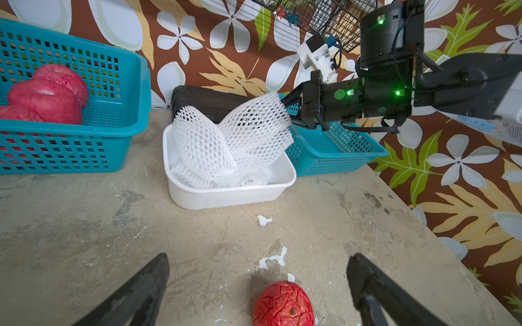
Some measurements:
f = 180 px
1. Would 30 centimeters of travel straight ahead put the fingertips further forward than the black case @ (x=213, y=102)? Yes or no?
No.
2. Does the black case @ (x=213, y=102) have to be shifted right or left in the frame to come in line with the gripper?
Right.
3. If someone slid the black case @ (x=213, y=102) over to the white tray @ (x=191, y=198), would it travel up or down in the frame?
Down.
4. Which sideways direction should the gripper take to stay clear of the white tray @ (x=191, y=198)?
Right.
